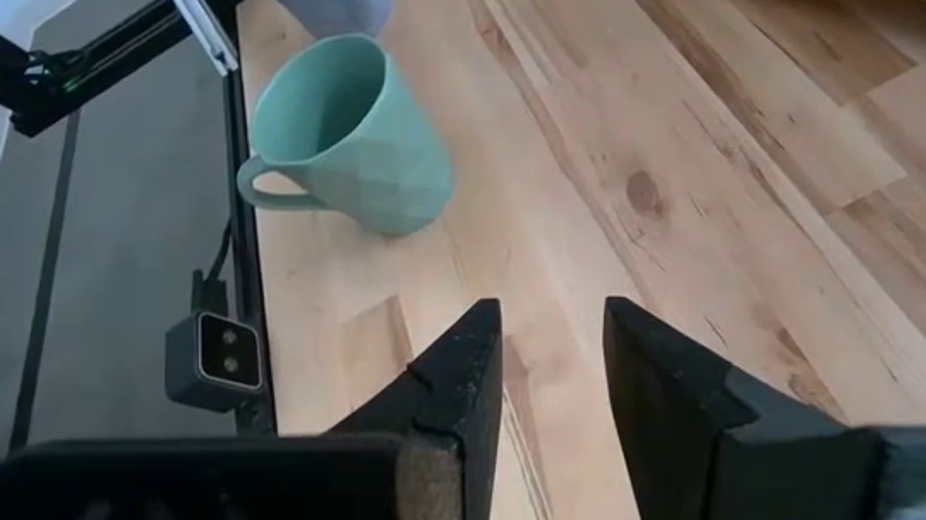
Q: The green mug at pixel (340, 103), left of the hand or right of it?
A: Left.
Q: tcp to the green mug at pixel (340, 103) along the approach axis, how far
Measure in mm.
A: 250 mm.
